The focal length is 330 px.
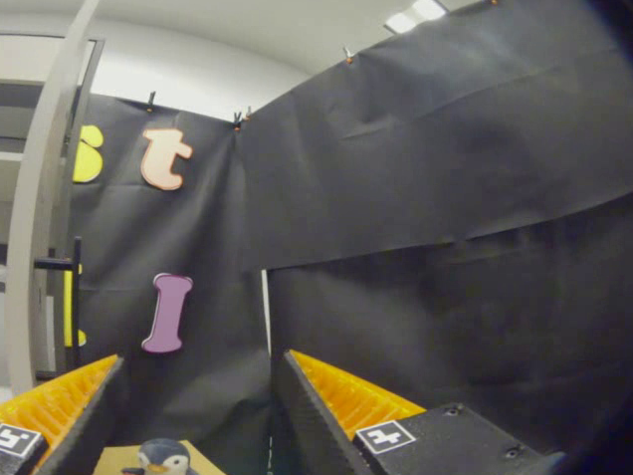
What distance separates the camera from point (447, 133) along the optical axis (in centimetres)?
67.8

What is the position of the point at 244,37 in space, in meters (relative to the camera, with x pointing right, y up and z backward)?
(-0.376, 1.670, -1.890)

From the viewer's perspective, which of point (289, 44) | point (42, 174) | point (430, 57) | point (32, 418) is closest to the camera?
point (32, 418)

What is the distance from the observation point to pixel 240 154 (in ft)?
3.890

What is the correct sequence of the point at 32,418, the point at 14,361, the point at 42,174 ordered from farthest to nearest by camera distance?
the point at 42,174 → the point at 14,361 → the point at 32,418

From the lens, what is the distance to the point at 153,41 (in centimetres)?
145.7

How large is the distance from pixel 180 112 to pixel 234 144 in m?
0.261

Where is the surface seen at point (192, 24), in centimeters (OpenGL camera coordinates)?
(-68.3, 169.3, -163.0)

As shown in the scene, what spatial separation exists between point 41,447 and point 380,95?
95.0 centimetres

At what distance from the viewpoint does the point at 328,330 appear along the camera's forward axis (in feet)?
2.716

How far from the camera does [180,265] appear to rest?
91.6cm

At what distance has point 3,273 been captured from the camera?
392 millimetres

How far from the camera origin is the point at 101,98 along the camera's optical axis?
0.842 meters

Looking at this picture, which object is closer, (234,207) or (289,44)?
(234,207)

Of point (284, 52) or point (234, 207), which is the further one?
point (284, 52)

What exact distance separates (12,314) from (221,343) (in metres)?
0.926

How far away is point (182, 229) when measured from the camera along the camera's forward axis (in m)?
0.937

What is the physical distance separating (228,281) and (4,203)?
29.21 inches

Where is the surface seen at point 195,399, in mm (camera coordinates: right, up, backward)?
(-341, -606, -858)

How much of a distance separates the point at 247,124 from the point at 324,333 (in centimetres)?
92.8

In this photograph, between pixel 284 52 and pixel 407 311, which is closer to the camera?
pixel 407 311

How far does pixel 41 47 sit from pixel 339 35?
2.268 meters

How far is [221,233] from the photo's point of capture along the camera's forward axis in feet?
3.441
